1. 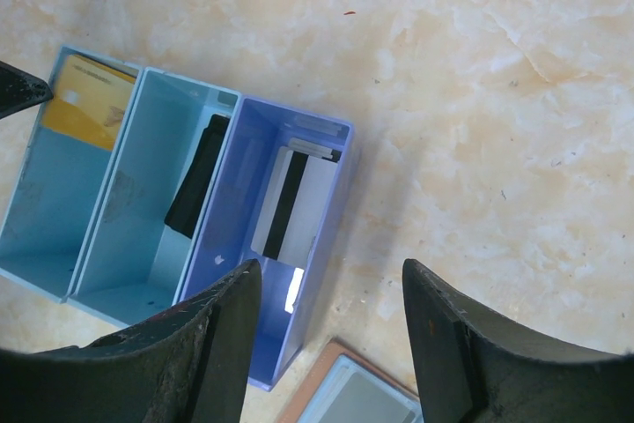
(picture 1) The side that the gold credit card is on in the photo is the left.
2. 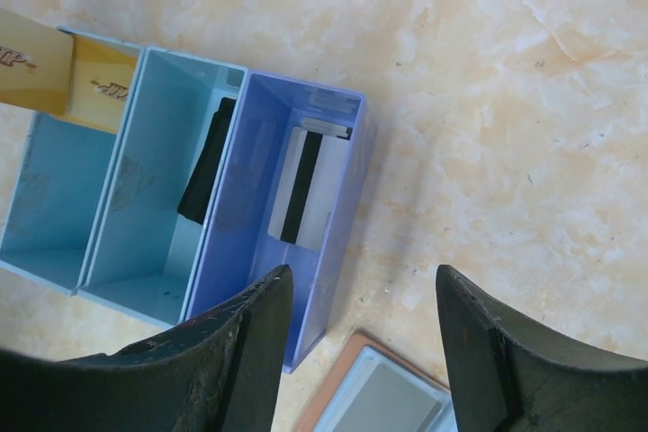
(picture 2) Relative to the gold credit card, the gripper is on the right.
